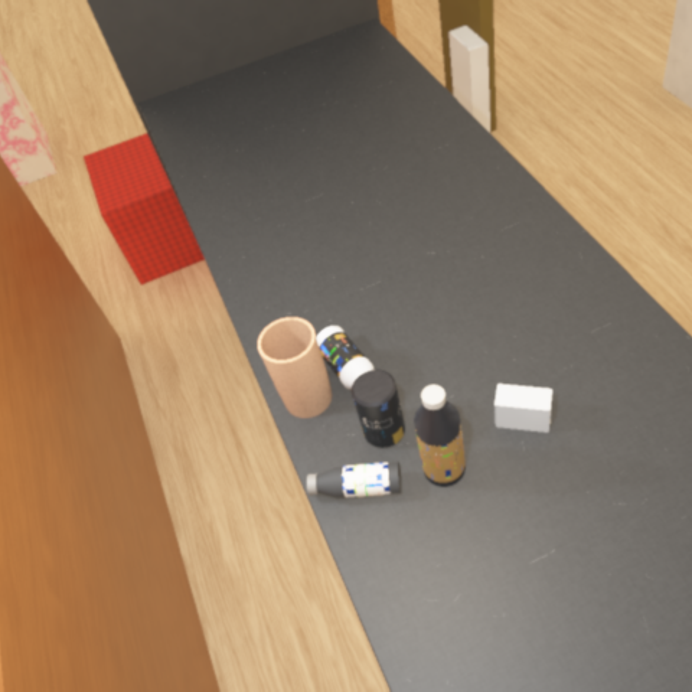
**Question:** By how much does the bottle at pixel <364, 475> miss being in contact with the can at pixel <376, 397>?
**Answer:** 4.1 cm

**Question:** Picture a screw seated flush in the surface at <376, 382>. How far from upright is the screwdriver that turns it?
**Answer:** 0°

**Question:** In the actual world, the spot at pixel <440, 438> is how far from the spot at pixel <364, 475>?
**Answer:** 14.7 cm

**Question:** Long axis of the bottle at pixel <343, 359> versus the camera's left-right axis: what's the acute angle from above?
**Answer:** 59°

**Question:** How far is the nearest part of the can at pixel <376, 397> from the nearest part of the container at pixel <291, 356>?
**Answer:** 7.2 cm

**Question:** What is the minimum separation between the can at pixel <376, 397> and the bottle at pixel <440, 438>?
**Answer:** 5.2 cm

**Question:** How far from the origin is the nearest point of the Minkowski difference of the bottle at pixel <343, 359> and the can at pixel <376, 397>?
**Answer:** 2.0 cm

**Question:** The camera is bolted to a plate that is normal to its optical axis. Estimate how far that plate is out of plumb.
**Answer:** 50°

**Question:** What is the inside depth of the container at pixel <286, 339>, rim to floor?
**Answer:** 14.7 cm

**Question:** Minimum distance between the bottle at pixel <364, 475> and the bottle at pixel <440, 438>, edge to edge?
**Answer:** 3.4 cm

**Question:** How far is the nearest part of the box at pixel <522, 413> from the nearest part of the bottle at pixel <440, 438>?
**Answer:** 7.4 cm

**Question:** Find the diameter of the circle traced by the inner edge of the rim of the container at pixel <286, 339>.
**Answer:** 7.9 cm

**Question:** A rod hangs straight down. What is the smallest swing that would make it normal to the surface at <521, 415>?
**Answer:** 90°

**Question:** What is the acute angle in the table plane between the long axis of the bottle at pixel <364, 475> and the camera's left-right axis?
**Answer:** 1°

